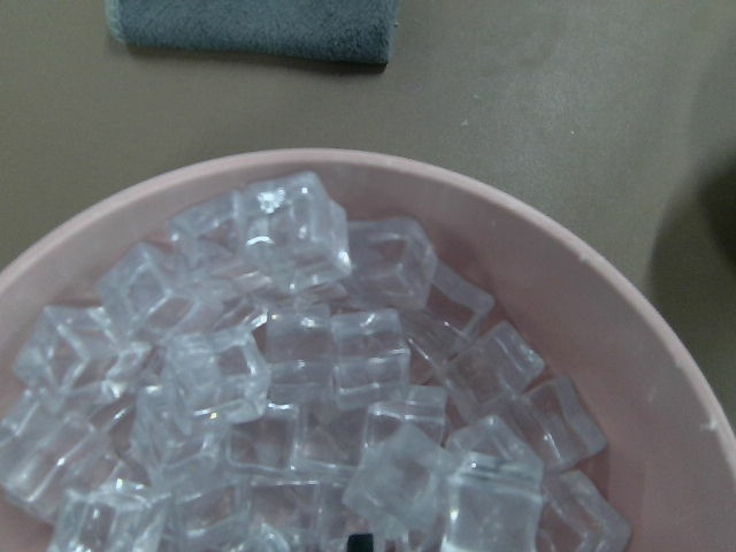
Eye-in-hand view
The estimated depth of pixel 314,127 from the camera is 9in.
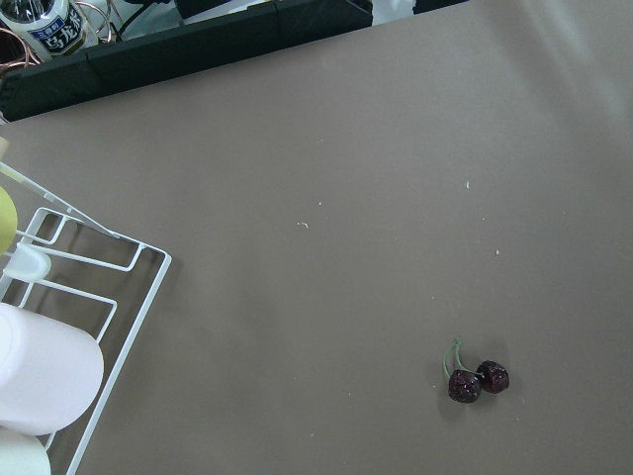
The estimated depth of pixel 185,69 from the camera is 19in.
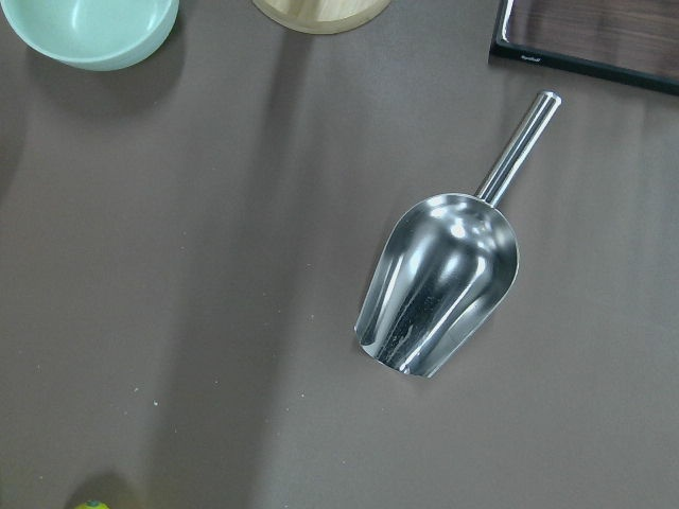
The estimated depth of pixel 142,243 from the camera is 16in.
